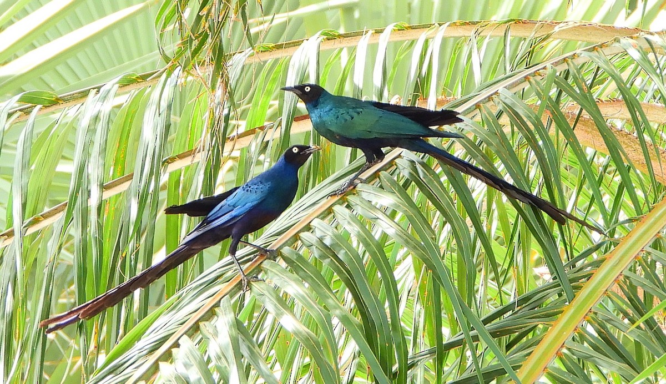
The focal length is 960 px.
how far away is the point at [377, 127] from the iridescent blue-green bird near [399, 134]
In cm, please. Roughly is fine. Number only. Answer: 4
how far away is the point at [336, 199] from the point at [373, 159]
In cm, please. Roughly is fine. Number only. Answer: 12
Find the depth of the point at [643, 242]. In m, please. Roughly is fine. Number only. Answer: 1.45
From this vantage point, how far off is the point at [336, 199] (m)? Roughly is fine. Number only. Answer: 1.35
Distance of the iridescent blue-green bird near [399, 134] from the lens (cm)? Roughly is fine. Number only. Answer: 132
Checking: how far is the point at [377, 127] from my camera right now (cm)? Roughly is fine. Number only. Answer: 135
